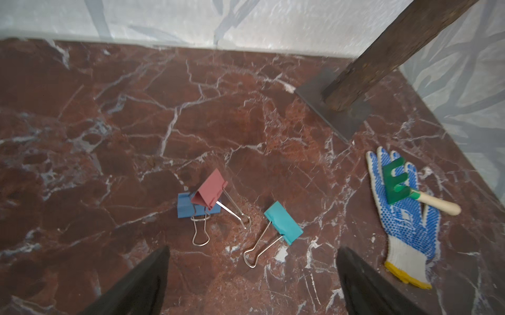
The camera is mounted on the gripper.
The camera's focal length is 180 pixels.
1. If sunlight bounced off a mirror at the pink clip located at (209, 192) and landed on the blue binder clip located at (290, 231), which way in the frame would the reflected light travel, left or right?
right
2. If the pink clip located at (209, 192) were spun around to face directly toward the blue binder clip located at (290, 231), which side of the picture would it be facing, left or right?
right
